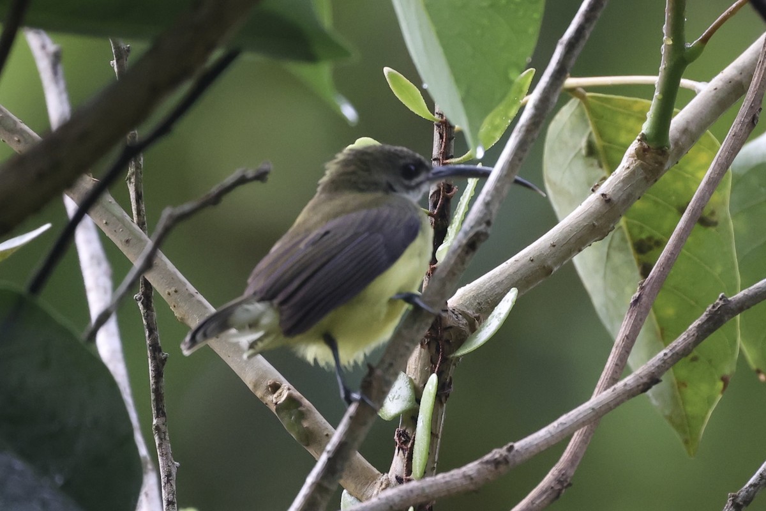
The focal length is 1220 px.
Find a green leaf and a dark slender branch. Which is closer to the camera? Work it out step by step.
Green leaf: pixel (642, 244), depth ≈ 32.7 cm
Dark slender branch: pixel (434, 335), depth ≈ 28.3 cm
Depths: 28.3 < 32.7
Answer: dark slender branch
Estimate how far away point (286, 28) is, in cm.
17.3
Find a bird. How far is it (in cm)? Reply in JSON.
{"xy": [340, 262], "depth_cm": 30.8}
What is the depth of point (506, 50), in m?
0.187
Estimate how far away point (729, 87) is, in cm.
28.9
